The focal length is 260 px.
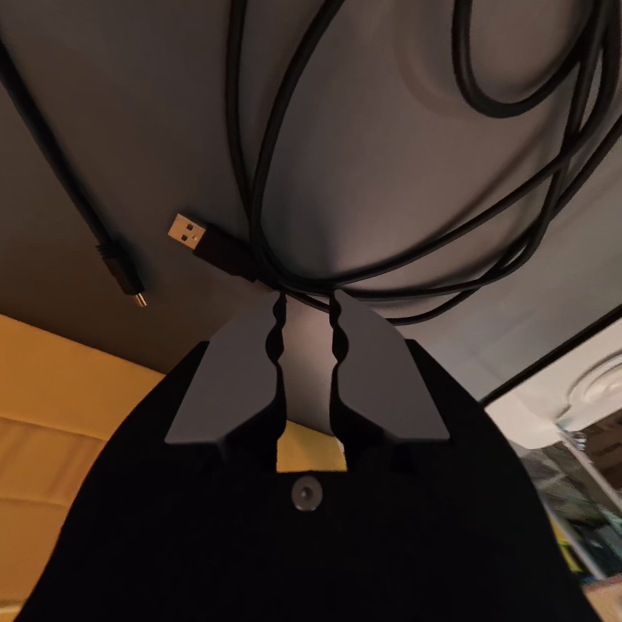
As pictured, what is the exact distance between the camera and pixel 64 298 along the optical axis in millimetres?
130

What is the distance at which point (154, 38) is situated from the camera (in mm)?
86

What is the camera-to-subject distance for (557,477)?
2.663 m

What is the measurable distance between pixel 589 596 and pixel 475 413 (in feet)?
0.694

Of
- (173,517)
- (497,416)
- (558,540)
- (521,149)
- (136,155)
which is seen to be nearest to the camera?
(173,517)

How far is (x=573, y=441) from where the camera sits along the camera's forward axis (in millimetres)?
265

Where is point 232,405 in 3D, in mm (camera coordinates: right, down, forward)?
(-22, 26, 72)

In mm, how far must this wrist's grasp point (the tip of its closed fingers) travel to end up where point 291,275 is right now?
16

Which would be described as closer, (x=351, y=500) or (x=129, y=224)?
(x=351, y=500)

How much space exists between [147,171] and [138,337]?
0.295ft

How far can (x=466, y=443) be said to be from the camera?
62mm

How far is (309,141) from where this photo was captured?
10.9cm

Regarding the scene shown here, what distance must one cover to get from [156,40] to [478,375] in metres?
0.278

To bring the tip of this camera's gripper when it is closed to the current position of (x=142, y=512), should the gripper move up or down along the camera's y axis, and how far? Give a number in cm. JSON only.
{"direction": "down", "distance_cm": 4.4}

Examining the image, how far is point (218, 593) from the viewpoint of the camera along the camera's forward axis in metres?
0.039

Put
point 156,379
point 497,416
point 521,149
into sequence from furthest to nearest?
point 497,416, point 156,379, point 521,149

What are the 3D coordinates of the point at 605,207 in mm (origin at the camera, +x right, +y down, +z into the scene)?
(167, -59, 148)

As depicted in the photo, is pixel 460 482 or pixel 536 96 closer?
pixel 460 482

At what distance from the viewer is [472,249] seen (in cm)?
15.1

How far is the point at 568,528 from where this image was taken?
246.0cm

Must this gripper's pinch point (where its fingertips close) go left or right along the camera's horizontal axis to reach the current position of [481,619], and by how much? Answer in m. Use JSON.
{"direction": "right", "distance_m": 0.025}

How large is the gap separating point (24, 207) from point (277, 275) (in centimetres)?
10.6

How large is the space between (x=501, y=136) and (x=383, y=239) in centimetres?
6.7

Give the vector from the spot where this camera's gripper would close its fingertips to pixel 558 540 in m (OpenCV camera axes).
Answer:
(3.264, 3.031, 3.288)

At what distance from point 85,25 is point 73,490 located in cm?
15.8

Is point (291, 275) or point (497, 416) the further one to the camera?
point (497, 416)

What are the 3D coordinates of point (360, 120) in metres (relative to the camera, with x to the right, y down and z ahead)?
(0.020, -0.079, 0.108)
